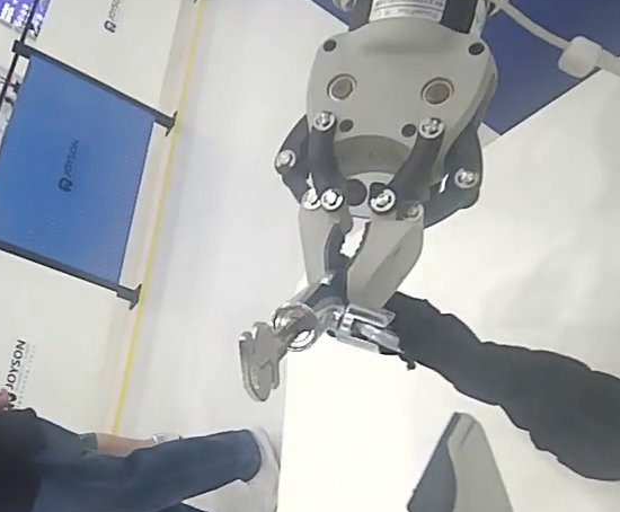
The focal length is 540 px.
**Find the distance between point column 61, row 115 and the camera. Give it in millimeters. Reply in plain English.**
The camera sees point column 61, row 115 at a depth of 3546 mm.

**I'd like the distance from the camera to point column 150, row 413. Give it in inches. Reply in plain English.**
The estimated depth of point column 150, row 413 from the camera is 100.9 in.

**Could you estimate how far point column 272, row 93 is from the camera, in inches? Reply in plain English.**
The depth of point column 272, row 93 is 109.4 in.

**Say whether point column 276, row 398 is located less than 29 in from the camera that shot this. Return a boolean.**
false

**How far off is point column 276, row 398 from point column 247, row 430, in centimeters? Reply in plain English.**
The direct distance between point column 247, row 430 and point column 276, row 398 works out to 14.4 cm.

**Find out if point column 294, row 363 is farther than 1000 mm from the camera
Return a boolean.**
false

